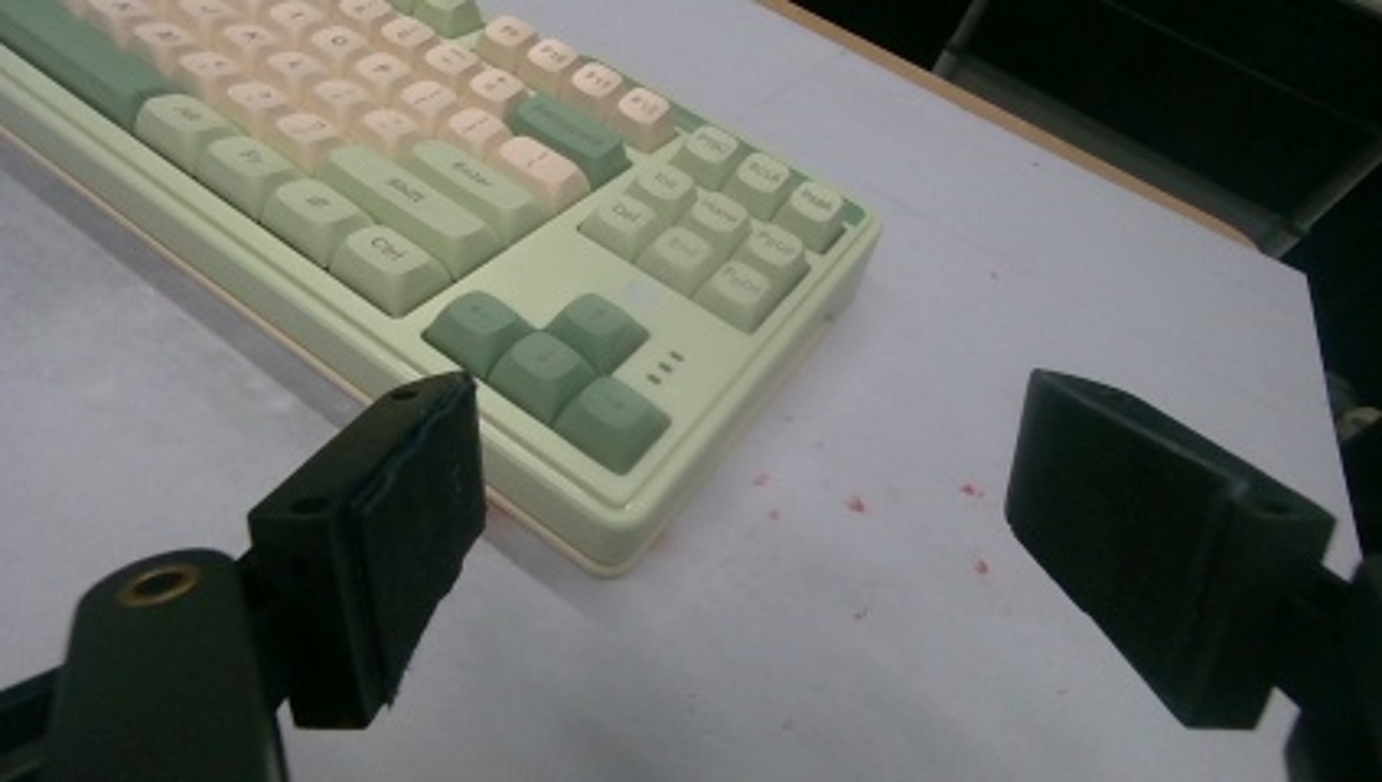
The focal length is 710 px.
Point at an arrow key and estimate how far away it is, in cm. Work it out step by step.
Position in the image: (558, 366)
Edge pixels: (513, 347), (566, 400)
Span in pixels = sqrt((566 - 513)**2 + (400 - 347)**2) = 75 px
Physical span ~ 1.7 cm
Depth = focal length * physical span / span in pixels = 710 * 1.7 / 75 = 16.1 cm
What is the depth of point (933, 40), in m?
1.535
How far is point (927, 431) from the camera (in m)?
0.219
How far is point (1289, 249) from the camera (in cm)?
140.3
